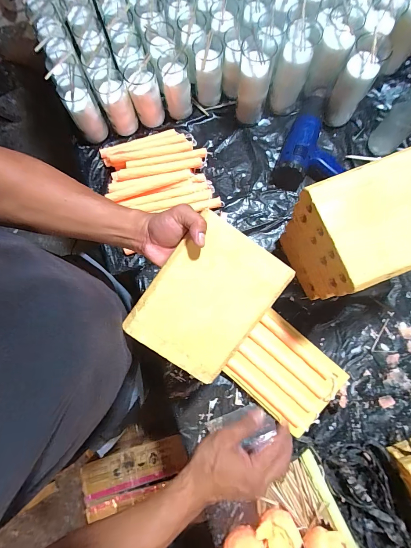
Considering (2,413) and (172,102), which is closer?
(2,413)

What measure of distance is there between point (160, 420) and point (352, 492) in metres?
0.69

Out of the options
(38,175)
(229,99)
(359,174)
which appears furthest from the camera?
(229,99)

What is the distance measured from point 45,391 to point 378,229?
17.58 inches

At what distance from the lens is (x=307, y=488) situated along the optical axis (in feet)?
1.67

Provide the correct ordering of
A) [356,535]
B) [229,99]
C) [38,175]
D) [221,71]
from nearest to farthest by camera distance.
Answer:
[38,175]
[356,535]
[221,71]
[229,99]

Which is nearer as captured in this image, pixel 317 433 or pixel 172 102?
pixel 317 433

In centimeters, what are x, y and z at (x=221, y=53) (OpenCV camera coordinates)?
(3.5, -47.9, 58.6)

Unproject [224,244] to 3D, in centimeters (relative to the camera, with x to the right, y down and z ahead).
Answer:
(2.5, -4.0, 36.7)

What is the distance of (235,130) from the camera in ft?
2.23

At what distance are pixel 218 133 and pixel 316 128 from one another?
230 millimetres

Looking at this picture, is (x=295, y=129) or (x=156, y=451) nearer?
(x=295, y=129)

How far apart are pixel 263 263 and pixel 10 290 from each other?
0.28 m

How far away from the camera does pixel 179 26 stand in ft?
2.03

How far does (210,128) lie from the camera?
0.69m

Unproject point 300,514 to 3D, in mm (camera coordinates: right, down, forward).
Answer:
(174, 440, 493)

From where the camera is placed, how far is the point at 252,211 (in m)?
0.63

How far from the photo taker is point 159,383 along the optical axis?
1065mm

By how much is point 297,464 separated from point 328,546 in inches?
4.73

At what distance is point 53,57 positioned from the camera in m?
0.58

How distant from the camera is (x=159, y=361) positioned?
1048 mm

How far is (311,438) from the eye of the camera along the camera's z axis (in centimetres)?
53.6

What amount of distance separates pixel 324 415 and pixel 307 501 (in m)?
0.15
